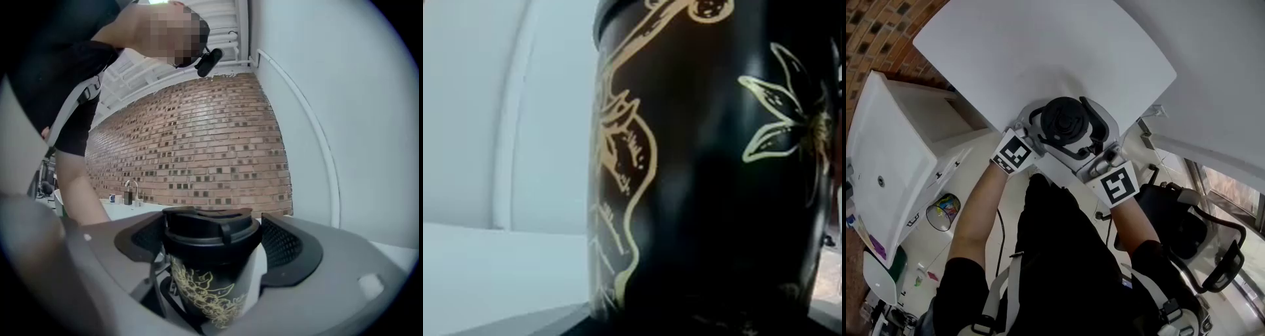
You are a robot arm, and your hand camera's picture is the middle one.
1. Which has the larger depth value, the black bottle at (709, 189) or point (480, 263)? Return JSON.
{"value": "point (480, 263)"}
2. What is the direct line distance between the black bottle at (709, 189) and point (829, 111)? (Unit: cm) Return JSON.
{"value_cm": 5.0}
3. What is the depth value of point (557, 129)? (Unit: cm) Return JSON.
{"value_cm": 56.6}
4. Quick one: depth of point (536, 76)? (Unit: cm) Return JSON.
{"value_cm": 56.3}
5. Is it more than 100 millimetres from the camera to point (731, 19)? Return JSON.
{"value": false}
